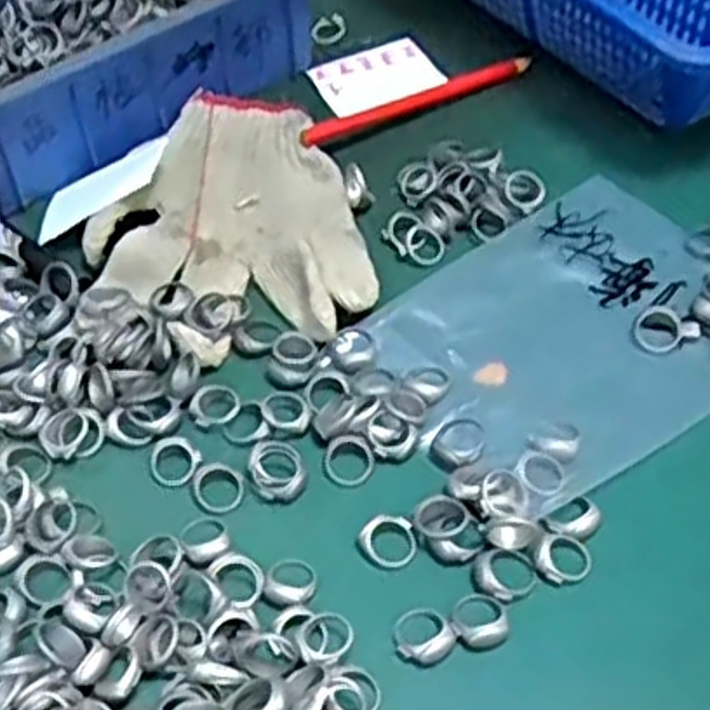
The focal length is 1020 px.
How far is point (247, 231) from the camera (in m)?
0.525
